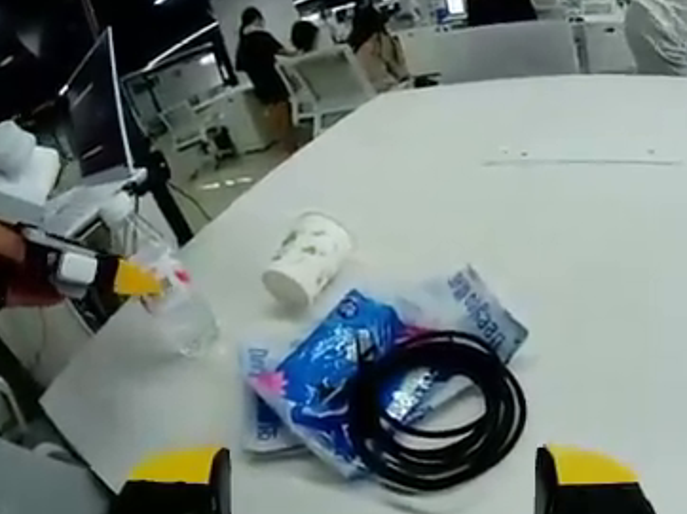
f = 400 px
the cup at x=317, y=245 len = 10 centimetres
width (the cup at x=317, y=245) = 6 centimetres
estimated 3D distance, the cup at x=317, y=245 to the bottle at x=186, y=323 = 15 centimetres
